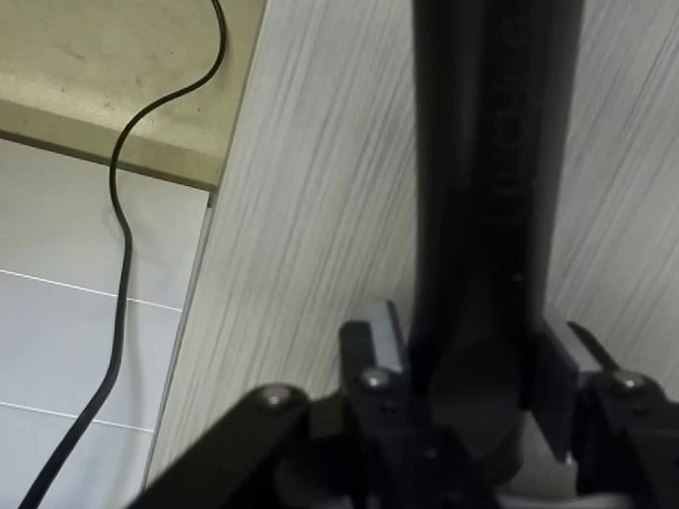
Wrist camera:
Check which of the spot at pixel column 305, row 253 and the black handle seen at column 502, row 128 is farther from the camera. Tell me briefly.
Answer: The spot at pixel column 305, row 253 is the farther one.
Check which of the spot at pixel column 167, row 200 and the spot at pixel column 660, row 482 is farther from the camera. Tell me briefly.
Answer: The spot at pixel column 167, row 200 is the farther one.
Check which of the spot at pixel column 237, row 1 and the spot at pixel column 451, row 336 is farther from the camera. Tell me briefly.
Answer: The spot at pixel column 237, row 1 is the farther one.
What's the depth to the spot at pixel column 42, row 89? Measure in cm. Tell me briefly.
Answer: Roughly 104.9 centimetres from the viewpoint.
